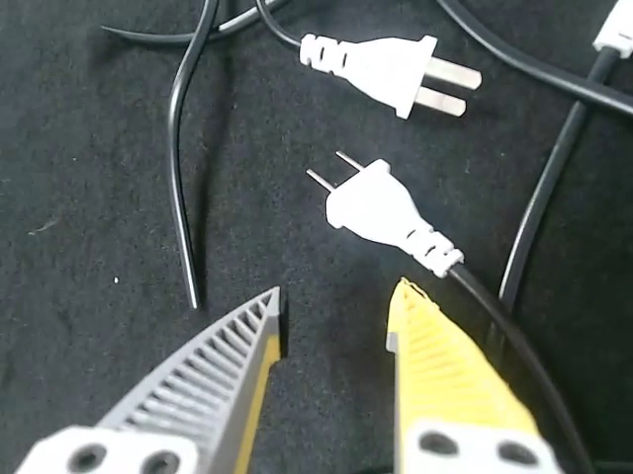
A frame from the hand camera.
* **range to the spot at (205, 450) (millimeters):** 74
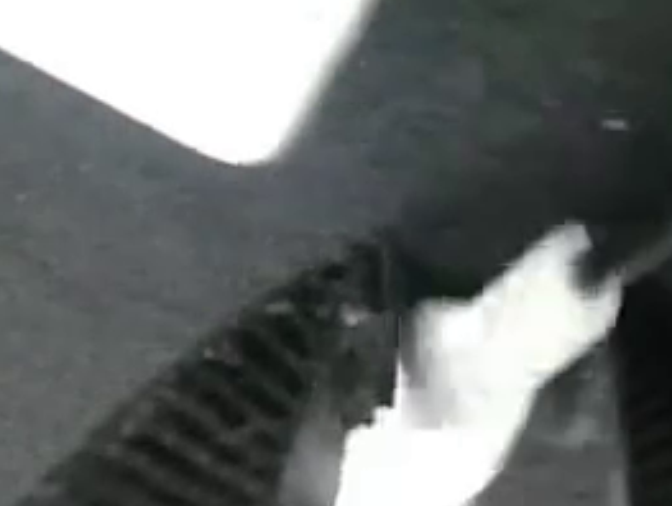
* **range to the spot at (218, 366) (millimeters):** 110
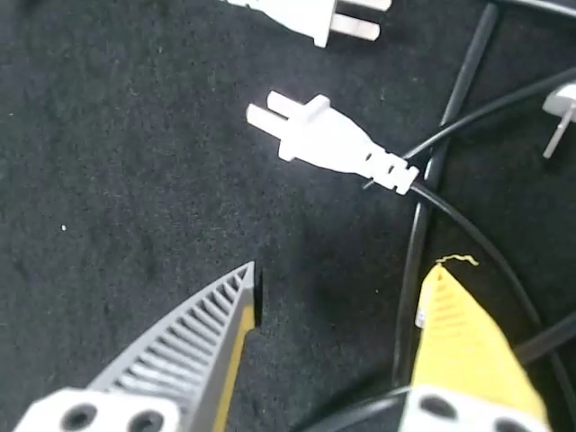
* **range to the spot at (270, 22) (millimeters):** 146
